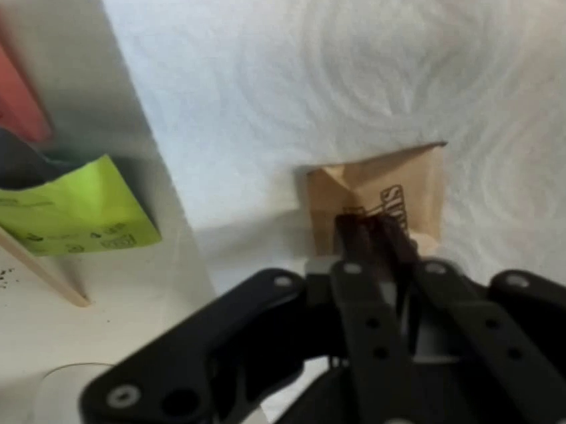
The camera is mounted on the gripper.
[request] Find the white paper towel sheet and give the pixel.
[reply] (546,127)
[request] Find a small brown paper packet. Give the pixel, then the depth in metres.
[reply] (426,189), 0.161 m
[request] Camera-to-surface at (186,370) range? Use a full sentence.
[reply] Relative to the camera, the surface at (186,370) sits at a depth of 0.091 m.
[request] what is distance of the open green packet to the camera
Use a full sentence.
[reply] Looking through the camera, the open green packet is about 0.150 m away.
